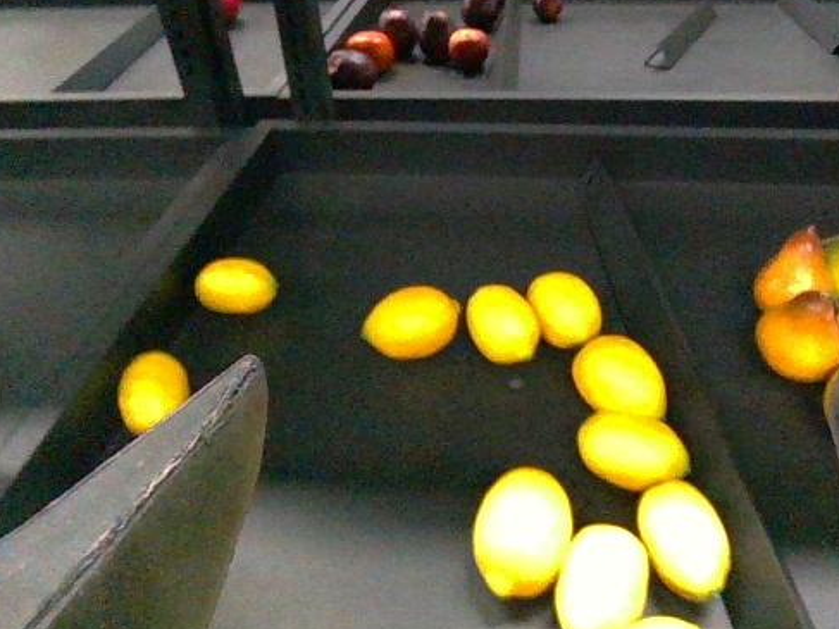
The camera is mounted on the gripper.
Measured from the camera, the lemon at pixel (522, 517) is 45.1 cm away.
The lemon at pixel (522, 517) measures 6.3 cm across.
